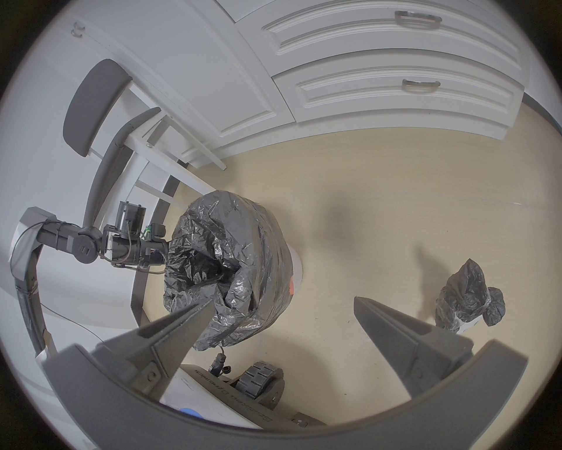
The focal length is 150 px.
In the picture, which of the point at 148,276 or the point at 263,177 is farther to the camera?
the point at 148,276

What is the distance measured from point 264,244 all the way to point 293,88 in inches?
18.12

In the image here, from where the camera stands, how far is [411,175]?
31.3 cm

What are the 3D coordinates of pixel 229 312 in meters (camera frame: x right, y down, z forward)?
(-0.056, 0.096, 0.149)

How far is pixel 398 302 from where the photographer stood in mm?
247

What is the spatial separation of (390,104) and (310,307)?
1.962 ft

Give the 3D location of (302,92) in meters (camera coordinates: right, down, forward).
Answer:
(0.065, -0.393, 0.357)

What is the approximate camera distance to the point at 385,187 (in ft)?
1.119

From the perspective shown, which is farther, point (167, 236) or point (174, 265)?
point (167, 236)

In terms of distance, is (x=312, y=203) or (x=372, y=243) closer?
(x=372, y=243)

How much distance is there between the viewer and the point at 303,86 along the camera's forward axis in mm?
338

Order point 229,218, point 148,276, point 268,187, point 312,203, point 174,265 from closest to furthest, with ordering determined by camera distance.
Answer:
point 229,218, point 174,265, point 312,203, point 268,187, point 148,276

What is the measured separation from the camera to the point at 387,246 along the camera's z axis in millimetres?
298

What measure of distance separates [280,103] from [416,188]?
1.539 ft

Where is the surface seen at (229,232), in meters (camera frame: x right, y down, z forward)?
(-0.065, 0.009, 0.189)

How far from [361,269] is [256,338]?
33.4cm

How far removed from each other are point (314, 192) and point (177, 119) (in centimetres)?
67.1

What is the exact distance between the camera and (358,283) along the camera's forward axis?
0.997 feet

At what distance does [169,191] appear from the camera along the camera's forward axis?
95.9 centimetres

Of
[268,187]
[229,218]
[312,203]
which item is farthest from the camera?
[268,187]

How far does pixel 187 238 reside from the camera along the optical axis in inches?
10.54

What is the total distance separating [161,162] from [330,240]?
17.34 inches

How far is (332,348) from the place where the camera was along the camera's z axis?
0.274m
